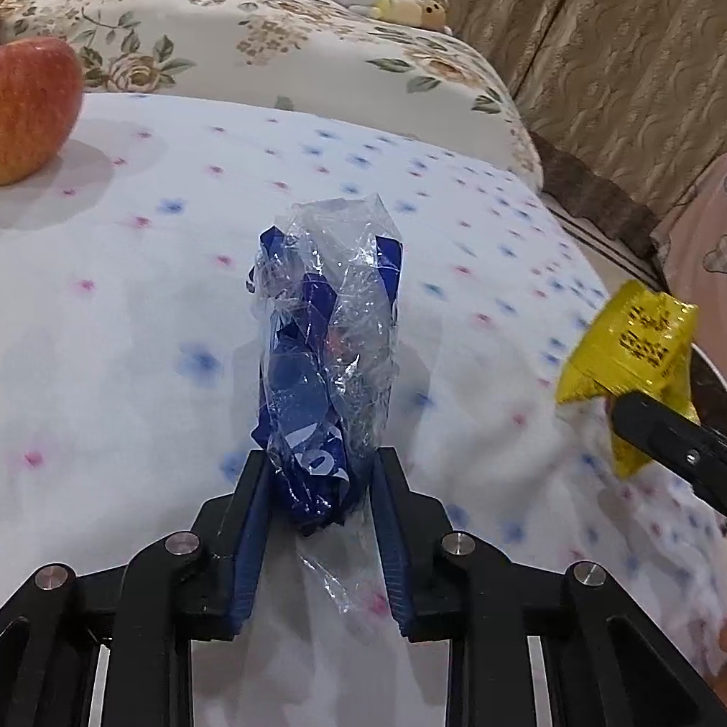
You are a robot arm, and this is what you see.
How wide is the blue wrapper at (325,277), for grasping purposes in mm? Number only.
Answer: 36
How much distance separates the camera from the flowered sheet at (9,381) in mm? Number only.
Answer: 124
